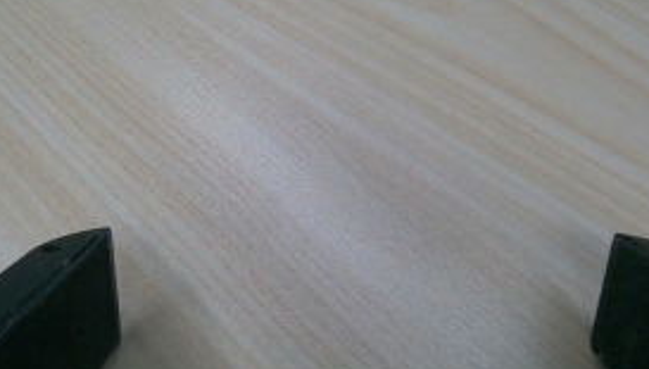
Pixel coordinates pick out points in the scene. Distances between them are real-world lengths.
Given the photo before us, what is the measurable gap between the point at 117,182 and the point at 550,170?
97 millimetres

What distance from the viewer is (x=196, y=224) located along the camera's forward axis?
0.108 metres

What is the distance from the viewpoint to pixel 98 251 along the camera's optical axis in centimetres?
7.3

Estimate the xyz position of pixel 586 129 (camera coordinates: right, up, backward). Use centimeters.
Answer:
(6.1, 1.3, -12.4)

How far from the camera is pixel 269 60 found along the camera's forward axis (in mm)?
132

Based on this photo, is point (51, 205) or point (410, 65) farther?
point (410, 65)

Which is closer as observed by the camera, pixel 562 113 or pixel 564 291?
pixel 564 291

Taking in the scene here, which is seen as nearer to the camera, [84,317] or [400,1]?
[84,317]

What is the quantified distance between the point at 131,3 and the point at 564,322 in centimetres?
13.1

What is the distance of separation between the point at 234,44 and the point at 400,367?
0.089 m

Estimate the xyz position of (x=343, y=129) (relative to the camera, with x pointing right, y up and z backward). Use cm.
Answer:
(0.4, 1.3, -12.2)

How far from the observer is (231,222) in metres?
0.109

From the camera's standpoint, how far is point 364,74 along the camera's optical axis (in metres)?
0.130

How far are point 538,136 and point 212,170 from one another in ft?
0.247

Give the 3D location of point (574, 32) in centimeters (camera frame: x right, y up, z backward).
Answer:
(6.5, 4.0, -14.0)

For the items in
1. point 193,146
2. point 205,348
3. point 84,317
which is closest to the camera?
point 84,317

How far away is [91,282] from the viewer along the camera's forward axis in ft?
0.236

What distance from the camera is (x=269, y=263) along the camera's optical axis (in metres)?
0.104

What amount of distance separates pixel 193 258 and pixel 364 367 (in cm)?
4.0

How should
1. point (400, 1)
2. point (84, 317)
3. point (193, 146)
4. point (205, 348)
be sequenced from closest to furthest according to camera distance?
point (84, 317)
point (205, 348)
point (193, 146)
point (400, 1)

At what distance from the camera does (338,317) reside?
99mm

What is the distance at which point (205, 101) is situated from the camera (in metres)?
0.125

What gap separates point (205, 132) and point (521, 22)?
88 millimetres
